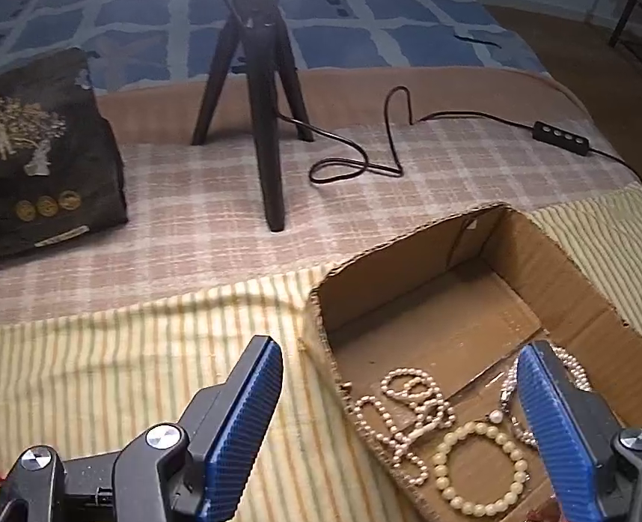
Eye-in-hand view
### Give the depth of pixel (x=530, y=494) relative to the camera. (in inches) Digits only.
9.3

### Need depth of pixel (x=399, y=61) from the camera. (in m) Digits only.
0.562

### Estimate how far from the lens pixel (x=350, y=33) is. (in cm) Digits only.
60.1

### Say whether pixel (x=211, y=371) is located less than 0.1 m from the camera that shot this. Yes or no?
no

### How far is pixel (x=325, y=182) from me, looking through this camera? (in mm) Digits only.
389

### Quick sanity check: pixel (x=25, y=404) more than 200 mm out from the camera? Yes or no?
yes

